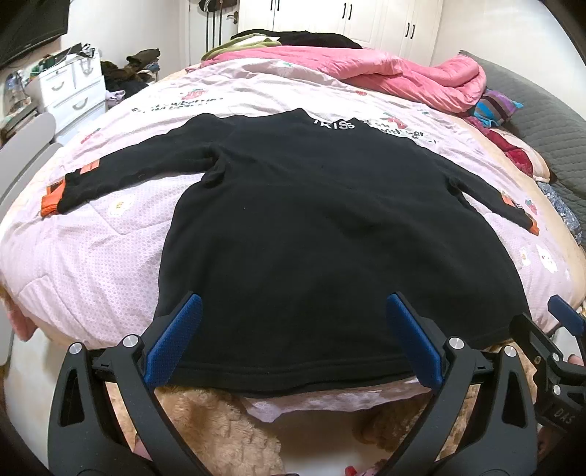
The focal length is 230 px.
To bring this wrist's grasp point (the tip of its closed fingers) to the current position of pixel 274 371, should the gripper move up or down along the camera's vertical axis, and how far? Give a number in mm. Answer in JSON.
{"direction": "down", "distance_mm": 62}

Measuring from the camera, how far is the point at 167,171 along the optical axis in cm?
25.7

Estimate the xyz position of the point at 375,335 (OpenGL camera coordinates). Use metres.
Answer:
(0.066, -0.081, -0.157)

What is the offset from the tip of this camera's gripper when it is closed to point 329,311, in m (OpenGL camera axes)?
(0.028, -0.025, -0.033)

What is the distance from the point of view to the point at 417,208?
0.258m

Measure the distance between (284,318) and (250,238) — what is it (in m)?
0.072

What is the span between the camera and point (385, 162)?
337 millimetres

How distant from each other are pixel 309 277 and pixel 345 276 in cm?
3.1

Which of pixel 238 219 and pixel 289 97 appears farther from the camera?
pixel 289 97

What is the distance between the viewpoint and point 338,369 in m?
0.144

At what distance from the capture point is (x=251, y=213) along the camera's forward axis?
0.207 metres

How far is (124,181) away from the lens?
23.4 centimetres

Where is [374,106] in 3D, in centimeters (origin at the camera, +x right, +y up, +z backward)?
(25.5, 39.7, -59.4)

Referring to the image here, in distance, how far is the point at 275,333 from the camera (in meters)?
0.151

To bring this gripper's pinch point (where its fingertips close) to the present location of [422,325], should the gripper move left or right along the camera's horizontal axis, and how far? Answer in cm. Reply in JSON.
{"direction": "right", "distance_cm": 5.5}

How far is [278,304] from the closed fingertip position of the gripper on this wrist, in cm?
3.7

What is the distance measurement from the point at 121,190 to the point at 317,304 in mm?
274

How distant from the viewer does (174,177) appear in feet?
0.836

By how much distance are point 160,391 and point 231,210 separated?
0.171m

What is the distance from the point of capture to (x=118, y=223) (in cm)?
19.5

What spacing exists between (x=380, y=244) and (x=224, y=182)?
0.578ft

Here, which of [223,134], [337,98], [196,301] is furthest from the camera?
[337,98]

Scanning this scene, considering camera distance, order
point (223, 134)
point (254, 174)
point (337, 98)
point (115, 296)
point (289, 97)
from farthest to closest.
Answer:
point (337, 98) → point (289, 97) → point (223, 134) → point (254, 174) → point (115, 296)

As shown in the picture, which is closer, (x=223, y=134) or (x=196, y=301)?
(x=196, y=301)

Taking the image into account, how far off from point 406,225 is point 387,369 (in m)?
0.149

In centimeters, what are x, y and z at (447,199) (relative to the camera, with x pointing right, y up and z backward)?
(24.8, 5.4, -29.8)

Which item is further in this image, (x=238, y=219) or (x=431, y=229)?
(x=431, y=229)
